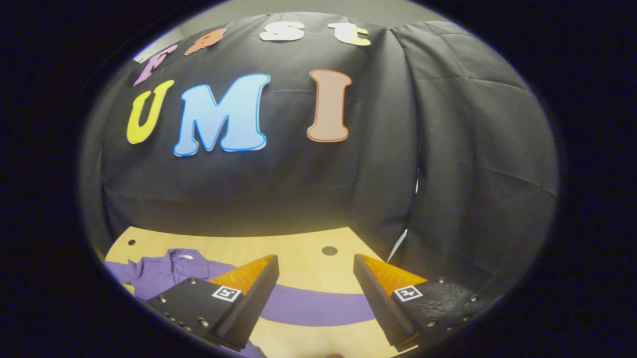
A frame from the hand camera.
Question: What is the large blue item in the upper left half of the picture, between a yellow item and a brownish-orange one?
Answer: A letter M.

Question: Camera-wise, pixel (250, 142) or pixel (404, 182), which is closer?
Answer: It's pixel (250, 142).

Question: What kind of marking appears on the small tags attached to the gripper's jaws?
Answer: A black and white square marker pattern.

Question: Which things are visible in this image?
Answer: The image shows a light wooden table with a purple garment on it, a black cloth backdrop bearing colourful letters, and the two jaws of a gripper.

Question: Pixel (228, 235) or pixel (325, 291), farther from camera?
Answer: Pixel (228, 235) lies farther out.

